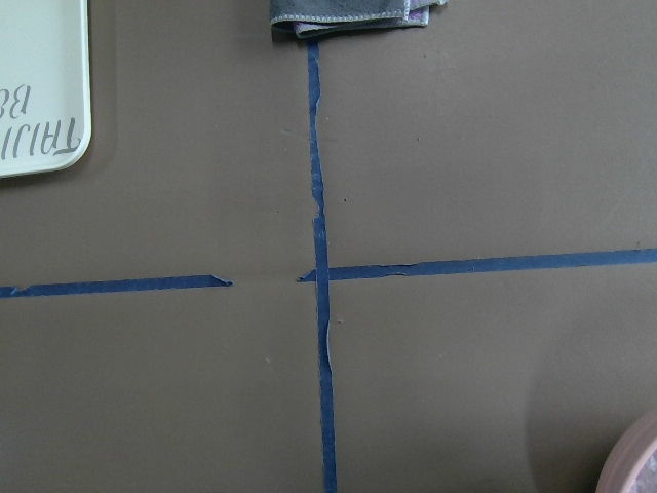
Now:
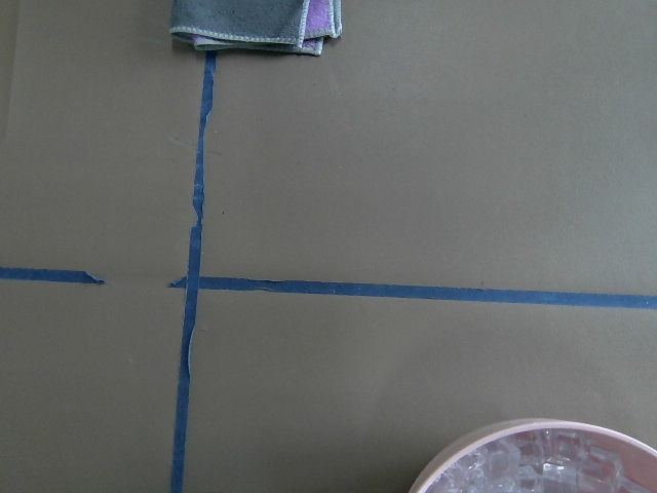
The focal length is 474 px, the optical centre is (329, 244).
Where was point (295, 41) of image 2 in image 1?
[401, 14]
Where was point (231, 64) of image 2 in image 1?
[334, 47]
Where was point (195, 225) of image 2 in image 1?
[318, 216]
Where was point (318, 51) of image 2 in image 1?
[425, 22]
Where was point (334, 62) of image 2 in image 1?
[442, 30]
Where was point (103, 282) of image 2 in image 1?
[231, 284]
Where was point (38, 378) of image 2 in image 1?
[177, 387]
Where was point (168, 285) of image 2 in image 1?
[298, 279]
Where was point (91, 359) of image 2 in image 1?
[228, 363]
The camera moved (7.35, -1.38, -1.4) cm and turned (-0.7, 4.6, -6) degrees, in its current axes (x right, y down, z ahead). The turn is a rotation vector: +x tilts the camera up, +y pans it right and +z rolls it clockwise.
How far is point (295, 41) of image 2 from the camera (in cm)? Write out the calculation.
In image 1: (401, 14)
Lens distortion: small
Without the rotation = (401, 14) rotated by (0.7, -4.6, 6) degrees = (387, 16)
Shift in x = 387 − 295 = 92 px
Pixels from centre = 387 − 329 = 58 px
Depth = (focal length × move right − pixels from centre × move ahead) / shift = (474 × 7.35 − 58 × (-1.4)) / 92 = (3483.9 − (-81.2)) / 92 = 3565.1 / 92 = 38.8 cm
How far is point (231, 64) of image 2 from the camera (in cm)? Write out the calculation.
In image 1: (334, 47)
Lens distortion: small
Without the rotation = (334, 47) rotated by (0.7, -4.6, 6) degrees = (317, 40)
Shift in x = 317 − 231 = 86 px
Pixels from centre = 317 − 329 = -12 px
Depth = (focal length × move right − pixels from centre × move ahead) / shift = (474 × 7.35 − (-12) × (-1.4)) / 86 = (3483.9 − 16.8) / 86 = 3467.1 / 86 = 40.3 cm
